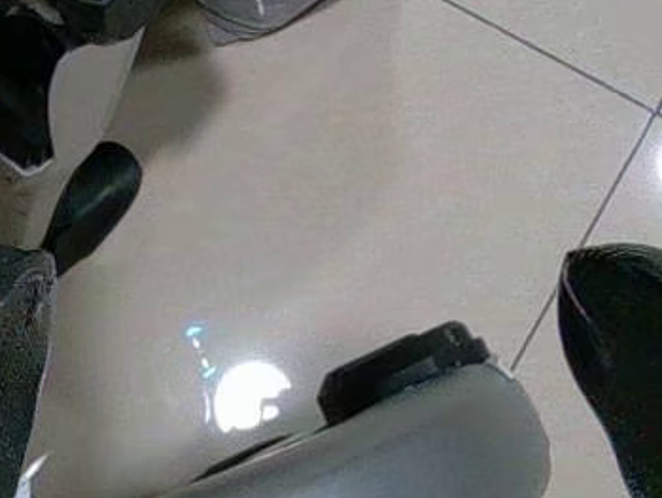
Work out how far the surface at (x=10, y=355) is from the camera's viewpoint. Use inches.
=> 3 inches.
Which one's further back, the surface at (x=265, y=197) or the surface at (x=14, y=199)?
=> The surface at (x=265, y=197).
please estimate depth for the surface at (x=127, y=226)
Use inches.
=> 25 inches.
At what distance from the camera does the surface at (x=139, y=233) appear (inches)?
=> 25 inches.
